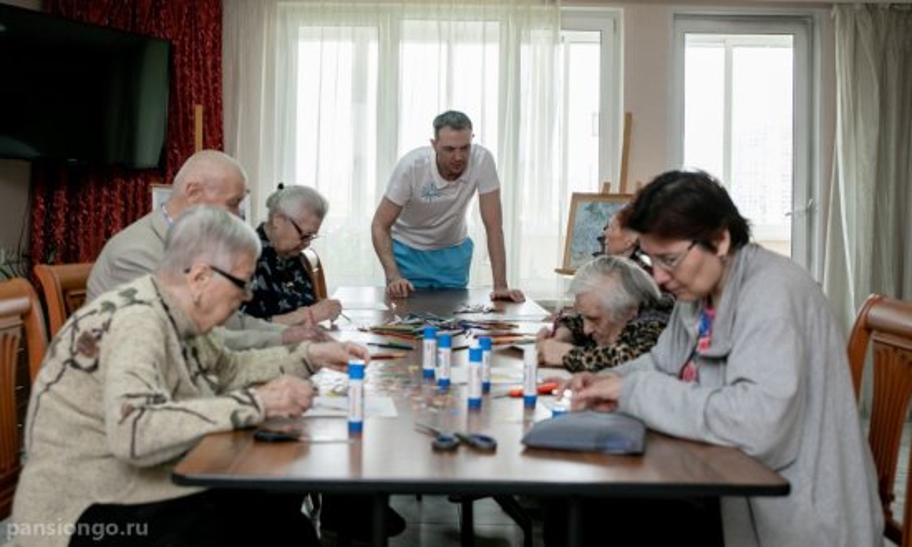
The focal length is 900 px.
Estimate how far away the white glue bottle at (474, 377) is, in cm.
173.4
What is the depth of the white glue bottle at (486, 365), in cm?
188.1
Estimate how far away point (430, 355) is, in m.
2.010
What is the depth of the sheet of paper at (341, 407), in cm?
167.7
